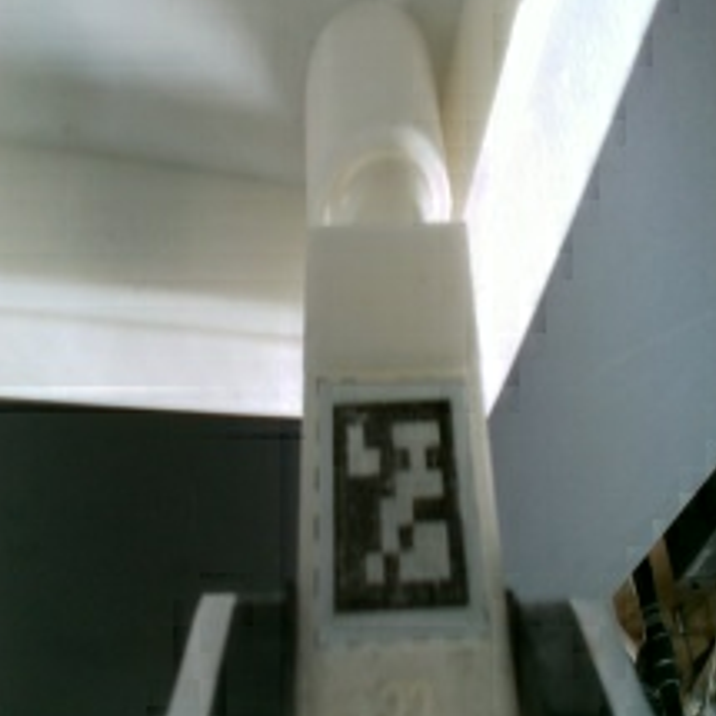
The real-world distance between pixel column 604, row 118 and pixel column 178, row 294 is approximately 0.099 m.
Pixel column 251, row 431 and pixel column 231, row 54 sit about 0.101 m from each other.
The photo places pixel column 604, row 118 at a depth of 0.110 m.
Seen from the camera, pixel column 231, row 54 lies at a depth of 0.127 m.
In this image, the depth of pixel column 627, row 507 is roughly 0.266 m.
Pixel column 544, row 148 appears at a camera distance of 0.113 m.
The distance separating pixel column 544, row 148 and pixel column 627, row 507 is roughly 0.193 m.
Of the two, pixel column 251, row 431 and pixel column 128, row 674, the farther is pixel column 128, row 674.
